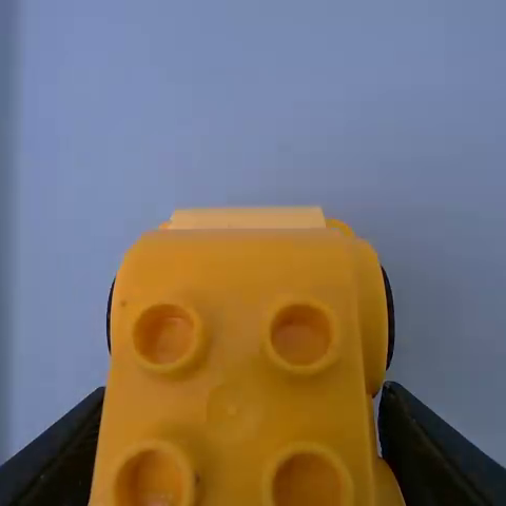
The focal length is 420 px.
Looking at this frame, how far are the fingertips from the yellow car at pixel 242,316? Something like 0.040 metres.
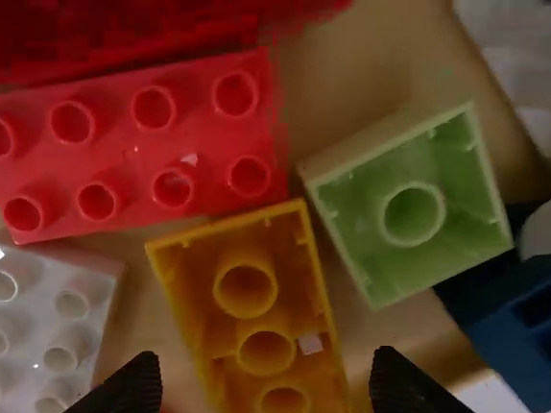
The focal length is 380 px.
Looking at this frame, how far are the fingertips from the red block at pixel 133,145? Something like 0.062 metres.
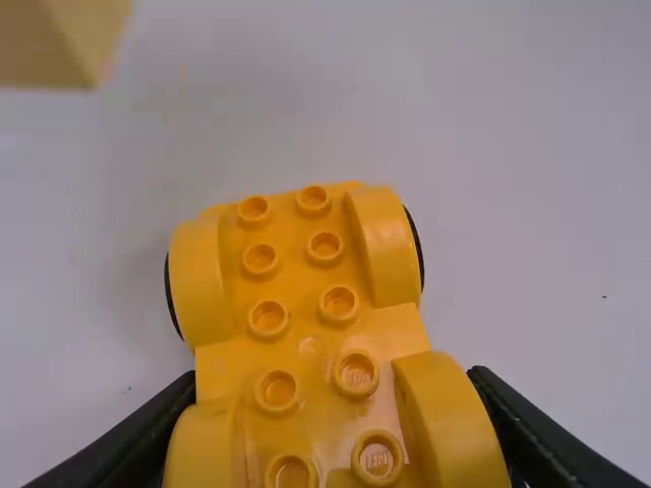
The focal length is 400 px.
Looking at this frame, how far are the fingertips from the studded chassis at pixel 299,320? Something like 0.021 metres.
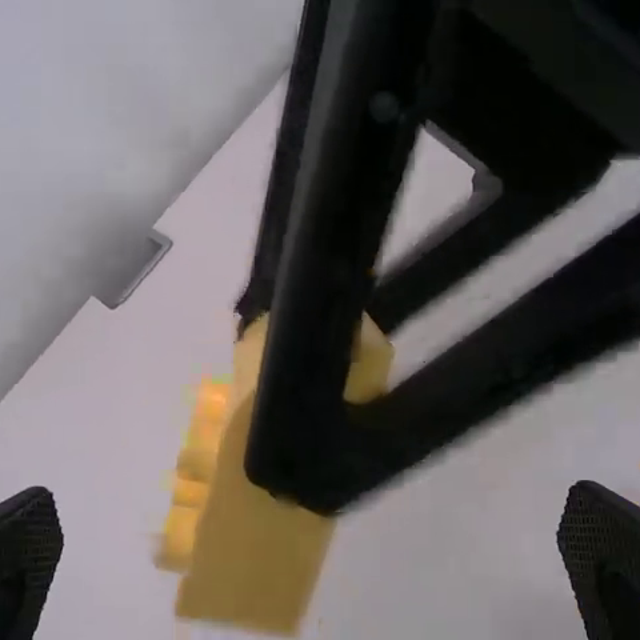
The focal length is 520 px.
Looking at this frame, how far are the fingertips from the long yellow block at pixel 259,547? Something like 0.015 metres.
